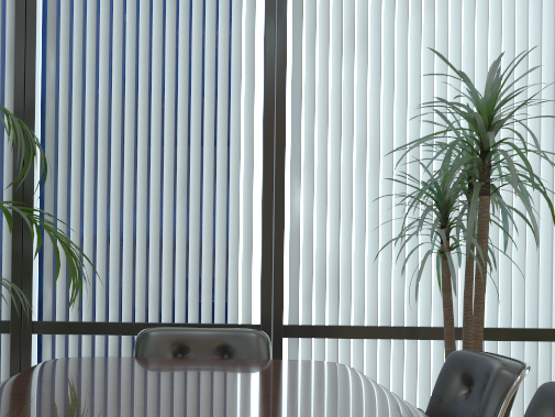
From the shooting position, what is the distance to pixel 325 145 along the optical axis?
5.99 metres

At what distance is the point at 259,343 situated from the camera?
4564mm

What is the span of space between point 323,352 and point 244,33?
6.65 ft

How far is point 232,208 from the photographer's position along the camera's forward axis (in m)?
5.97

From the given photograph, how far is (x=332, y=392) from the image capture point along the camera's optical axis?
133 inches

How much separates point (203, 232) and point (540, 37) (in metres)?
2.38

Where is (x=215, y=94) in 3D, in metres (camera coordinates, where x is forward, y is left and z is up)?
(6.02, 0.38, 0.71)

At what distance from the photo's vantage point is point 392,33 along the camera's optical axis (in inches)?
238

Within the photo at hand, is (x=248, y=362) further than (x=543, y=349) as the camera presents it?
No

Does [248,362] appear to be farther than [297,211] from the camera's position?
No

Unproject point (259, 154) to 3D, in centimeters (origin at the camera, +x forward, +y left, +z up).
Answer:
(602, 11, 33)

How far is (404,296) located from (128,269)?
1704 mm

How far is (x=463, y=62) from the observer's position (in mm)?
6104

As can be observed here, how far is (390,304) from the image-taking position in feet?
19.6

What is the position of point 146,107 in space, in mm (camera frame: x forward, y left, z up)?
(5926, 803, 619)

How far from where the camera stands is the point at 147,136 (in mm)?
5985

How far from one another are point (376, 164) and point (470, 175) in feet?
2.46

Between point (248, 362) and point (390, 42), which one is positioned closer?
point (248, 362)

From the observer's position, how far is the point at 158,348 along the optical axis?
14.8ft

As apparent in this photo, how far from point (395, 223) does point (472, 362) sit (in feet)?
7.72

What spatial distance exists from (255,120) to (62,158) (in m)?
1.22
